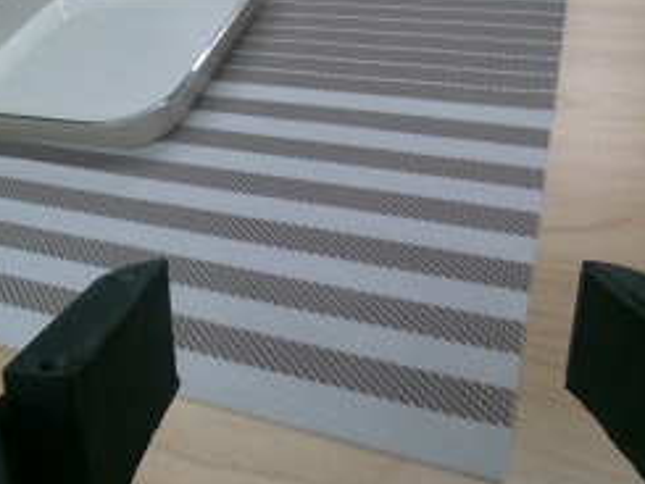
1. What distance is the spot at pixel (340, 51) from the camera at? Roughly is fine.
Around 277 millimeters.
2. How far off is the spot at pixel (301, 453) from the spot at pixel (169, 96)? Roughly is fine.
Around 155 millimeters.
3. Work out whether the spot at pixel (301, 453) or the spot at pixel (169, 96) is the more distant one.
The spot at pixel (169, 96).
